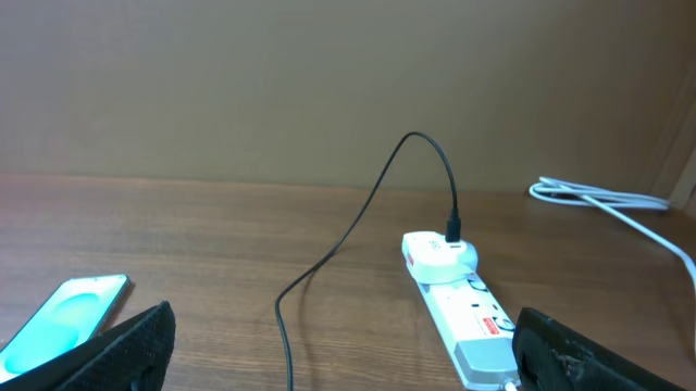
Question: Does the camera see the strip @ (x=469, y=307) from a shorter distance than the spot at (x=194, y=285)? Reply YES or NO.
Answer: YES.

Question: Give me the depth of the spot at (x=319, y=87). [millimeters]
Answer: 585 mm.

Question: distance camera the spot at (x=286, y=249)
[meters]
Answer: 0.46 m.

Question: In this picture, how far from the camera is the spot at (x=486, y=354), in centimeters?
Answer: 29 cm.

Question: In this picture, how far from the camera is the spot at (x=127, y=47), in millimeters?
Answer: 572 mm.

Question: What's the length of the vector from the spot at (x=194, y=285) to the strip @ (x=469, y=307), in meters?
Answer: 0.29 m.

